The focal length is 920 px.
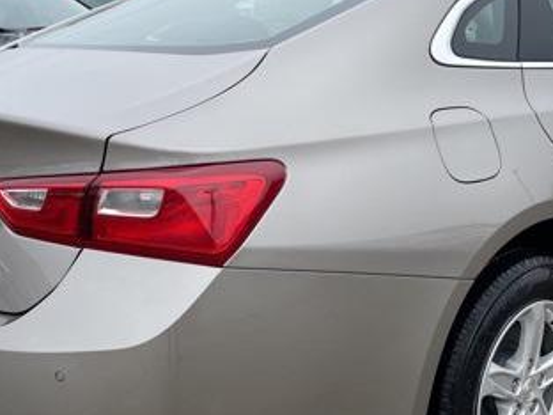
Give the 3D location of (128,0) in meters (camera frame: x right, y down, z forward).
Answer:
(-0.51, -0.72, 3.28)

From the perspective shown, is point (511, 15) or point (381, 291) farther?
point (511, 15)

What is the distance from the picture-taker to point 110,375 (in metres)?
1.79

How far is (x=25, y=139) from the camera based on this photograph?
1956 mm

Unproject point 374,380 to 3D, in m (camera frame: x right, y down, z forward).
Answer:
(0.21, 0.37, 1.99)

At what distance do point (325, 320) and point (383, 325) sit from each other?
0.15 meters

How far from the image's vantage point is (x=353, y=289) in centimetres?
191

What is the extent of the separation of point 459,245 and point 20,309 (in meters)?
0.95

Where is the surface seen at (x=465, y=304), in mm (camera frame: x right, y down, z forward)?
(452, 232, 2177)

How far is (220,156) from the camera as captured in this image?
183 centimetres

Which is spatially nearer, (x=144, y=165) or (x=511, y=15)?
(x=144, y=165)

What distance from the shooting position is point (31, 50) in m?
2.70

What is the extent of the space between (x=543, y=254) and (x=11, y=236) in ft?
4.37

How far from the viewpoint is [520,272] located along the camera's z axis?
7.46 ft

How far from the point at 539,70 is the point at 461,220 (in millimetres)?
602

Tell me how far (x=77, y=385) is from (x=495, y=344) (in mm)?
1007

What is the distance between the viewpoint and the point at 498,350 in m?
2.38

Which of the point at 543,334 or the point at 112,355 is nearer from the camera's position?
the point at 112,355

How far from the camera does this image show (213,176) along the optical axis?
181 cm

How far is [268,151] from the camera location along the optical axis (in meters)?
1.87

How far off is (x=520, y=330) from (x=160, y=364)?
3.47 ft
